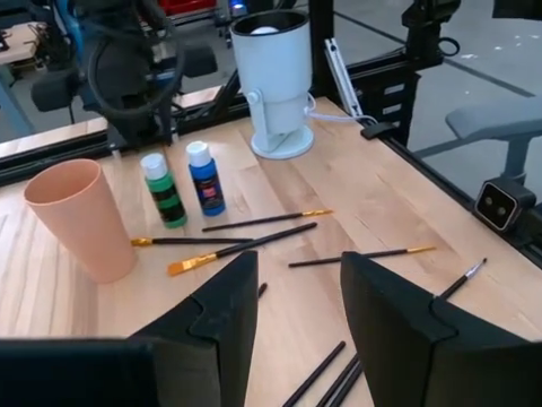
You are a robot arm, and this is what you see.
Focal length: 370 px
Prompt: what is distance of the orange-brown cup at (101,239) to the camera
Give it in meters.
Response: 0.391 meters

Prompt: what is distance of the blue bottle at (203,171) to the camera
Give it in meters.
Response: 0.454 meters

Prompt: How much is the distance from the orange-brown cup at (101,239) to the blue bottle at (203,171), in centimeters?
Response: 14.2 centimeters

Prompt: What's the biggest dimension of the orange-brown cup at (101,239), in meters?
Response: 0.143 meters

